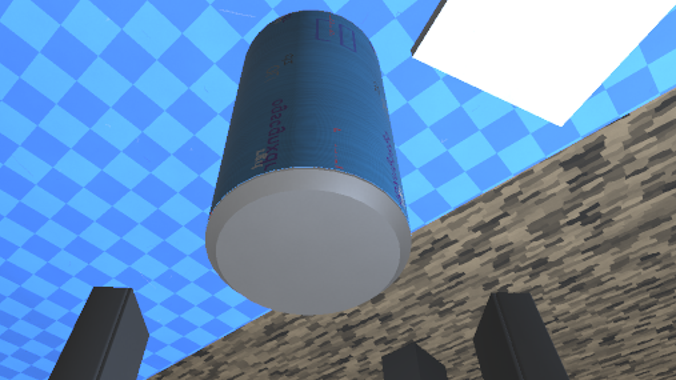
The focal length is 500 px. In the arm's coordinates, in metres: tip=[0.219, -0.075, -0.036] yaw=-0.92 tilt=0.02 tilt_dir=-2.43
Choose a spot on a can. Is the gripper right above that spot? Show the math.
Can: pixel (310, 172)
Spot straight below the gripper: (312, 205)
Error right in the picture ≈ -0.002 m
Error up in the picture ≈ 0.009 m
Picture right, in the arm's axes = (cos(yaw), sin(yaw)) = (cos(-0.92), sin(-0.92)) = (0.606, -0.796)
Picture up, in the arm's axes = (-sin(yaw), cos(yaw)) = (0.796, 0.606)
Move = error right · picture right + error up · picture up = -0.002 · (0.606, -0.796) + 0.009 · (0.796, 0.606) = (0.006, 0.007) m
Target = tip + move = (0.219, -0.075) + (0.006, 0.007) = (0.225, -0.068) m
Length of the move = √(0.006² + 0.007²) = 0.009 m
Lined up (within 0.02 m)? 0.009 < 0.02, so yes
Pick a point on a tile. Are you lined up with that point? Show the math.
Tile: pixel (559, 4)
Spot straight below the gripper: (312, 205)
Error right in the picture ≈ 0.103 m
Error up in the picture ≈ 0.015 m
Picture right, in the arm's axes = (cos(yaw), sin(yaw)) = (cos(-0.92), sin(-0.92)) = (0.606, -0.796)
Picture up, in the arm's axes = (-sin(yaw), cos(yaw)) = (0.796, 0.606)
Move = error right · picture right + error up · picture up = 0.103 · (0.606, -0.796) + 0.015 · (0.796, 0.606) = (0.074, -0.073) m
Target = tip + move = (0.219, -0.075) + (0.074, -0.073) = (0.293, -0.148) m
Length of the move = √(0.074² + (-0.073)²) = 0.104 m
Lined up (within 0.02 m)? 0.104 ≥ 0.02, so no
